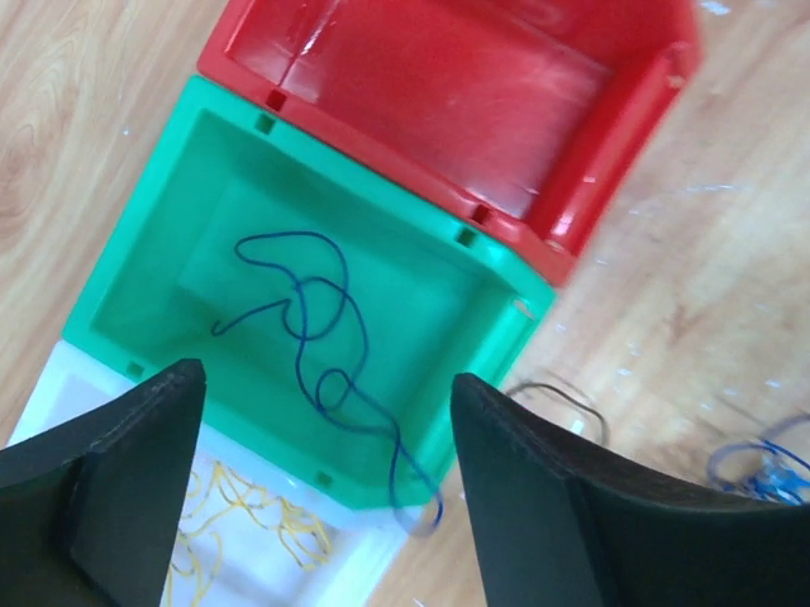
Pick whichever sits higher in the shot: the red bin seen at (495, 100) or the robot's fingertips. the red bin seen at (495, 100)
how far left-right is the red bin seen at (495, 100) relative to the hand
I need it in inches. 3.2 in right
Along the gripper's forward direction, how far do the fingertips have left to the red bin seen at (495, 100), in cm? approx. 17.7 cm
